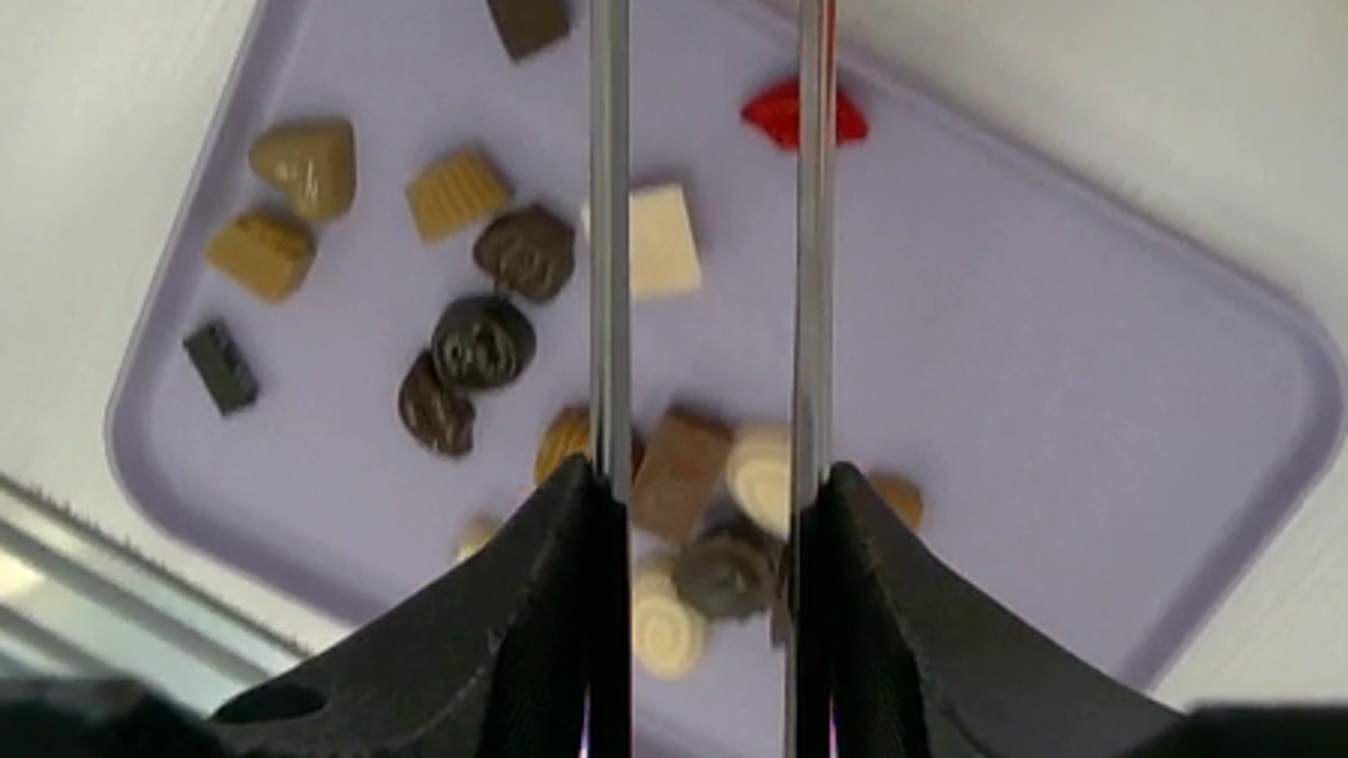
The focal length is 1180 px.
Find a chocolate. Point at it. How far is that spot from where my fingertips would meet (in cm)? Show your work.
Where the fingertips would meet: pixel (710, 482), depth ≈ 14.9 cm
Chocolate: pixel (525, 250), depth ≈ 31.0 cm
Ahead = object depth − fingertip depth = 31.0 − 14.9 = 16.1 cm
Right of the fingertips ≈ -5.2 cm
Down from the fingertips ≈ -4.2 cm
Straight-line distance = √(ahead² + right² + down²) = √(16.1² + (-5.2)² + (-4.2)²) = 17.4 cm
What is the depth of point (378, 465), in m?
0.35
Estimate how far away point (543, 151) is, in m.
0.32
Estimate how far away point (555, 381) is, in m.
0.34
